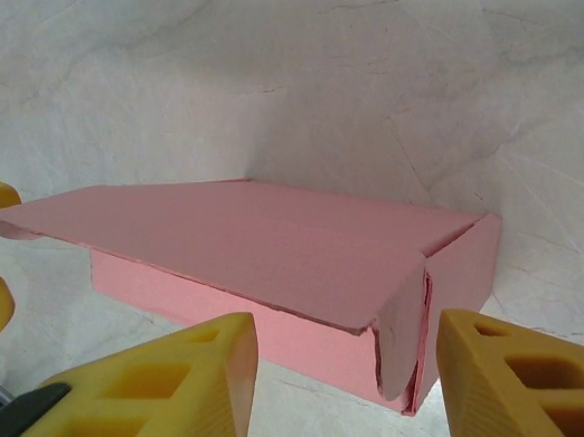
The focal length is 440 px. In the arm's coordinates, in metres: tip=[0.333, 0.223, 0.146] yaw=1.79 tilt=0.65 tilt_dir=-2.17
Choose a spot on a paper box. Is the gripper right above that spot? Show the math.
Paper box: pixel (265, 236)
Spot straight below the gripper: (472, 242)
Offset right in the picture ~ -0.042 m
Offset up in the picture ~ 0.014 m
Picture right, in the arm's axes = (cos(yaw), sin(yaw)) = (cos(1.79), sin(1.79)) = (-0.217, 0.976)
Picture up, in the arm's axes = (-sin(yaw), cos(yaw)) = (-0.976, -0.217)
Move = offset right * picture right + offset up * picture up = -0.042 * (-0.217, 0.976) + 0.014 * (-0.976, -0.217) = (-0.005, -0.044) m
New position = tip + move = (0.333, 0.223) + (-0.005, -0.044) = (0.328, 0.179) m
Distance to move = sqrt((-0.005)**2 + (-0.044)**2) = 0.044 m
Lined up (within 0.02 m)? 0.044 >= 0.02, so no
